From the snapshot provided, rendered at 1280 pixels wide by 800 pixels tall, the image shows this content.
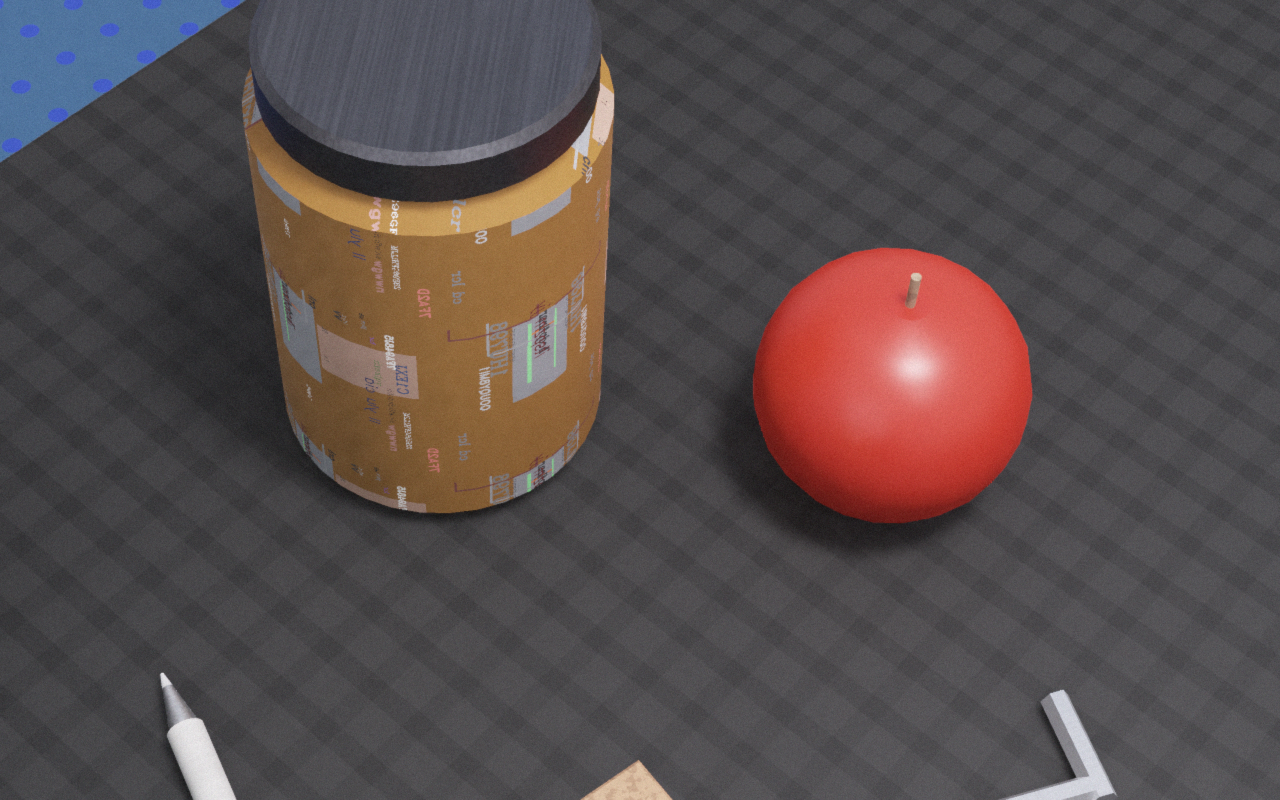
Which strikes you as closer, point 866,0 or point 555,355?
point 555,355

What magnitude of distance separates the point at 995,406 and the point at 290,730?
184 mm

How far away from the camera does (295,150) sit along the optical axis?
445 mm

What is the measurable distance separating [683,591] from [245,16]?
0.241 metres

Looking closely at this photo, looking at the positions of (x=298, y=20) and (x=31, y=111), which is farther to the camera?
(x=31, y=111)

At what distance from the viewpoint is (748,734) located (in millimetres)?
503

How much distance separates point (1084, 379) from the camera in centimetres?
57.2

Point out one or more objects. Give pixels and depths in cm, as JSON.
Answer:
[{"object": "jar", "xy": [434, 237], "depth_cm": 44.6}]

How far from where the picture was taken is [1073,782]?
492 millimetres

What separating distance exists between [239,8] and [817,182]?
0.186 m

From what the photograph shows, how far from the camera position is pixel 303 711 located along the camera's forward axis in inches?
19.74

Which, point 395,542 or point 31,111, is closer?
point 395,542

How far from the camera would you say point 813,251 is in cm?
59.6

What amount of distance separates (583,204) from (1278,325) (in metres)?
0.226

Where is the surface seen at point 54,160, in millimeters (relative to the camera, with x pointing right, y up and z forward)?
(-168, 69, 604)

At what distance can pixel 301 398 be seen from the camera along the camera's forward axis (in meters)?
0.518

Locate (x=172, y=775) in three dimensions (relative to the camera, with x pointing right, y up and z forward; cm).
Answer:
(-10.9, -8.7, 49.0)

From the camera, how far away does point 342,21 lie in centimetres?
45.5
